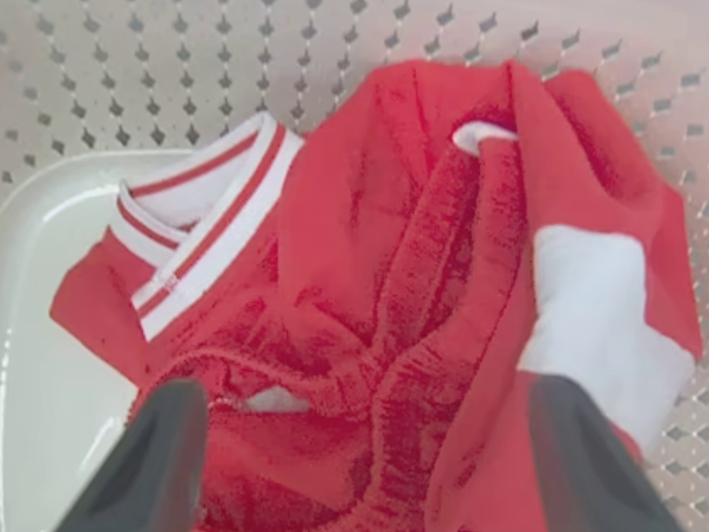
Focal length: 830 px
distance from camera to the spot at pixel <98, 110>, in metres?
Approximately 0.294m
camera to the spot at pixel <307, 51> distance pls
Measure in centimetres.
Approximately 26.4cm
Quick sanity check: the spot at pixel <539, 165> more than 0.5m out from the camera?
No
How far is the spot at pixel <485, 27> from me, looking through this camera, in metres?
Approximately 0.246m
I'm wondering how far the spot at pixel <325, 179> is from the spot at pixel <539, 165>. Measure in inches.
Approximately 2.7in
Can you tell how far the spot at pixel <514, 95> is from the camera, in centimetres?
Approximately 25.2cm
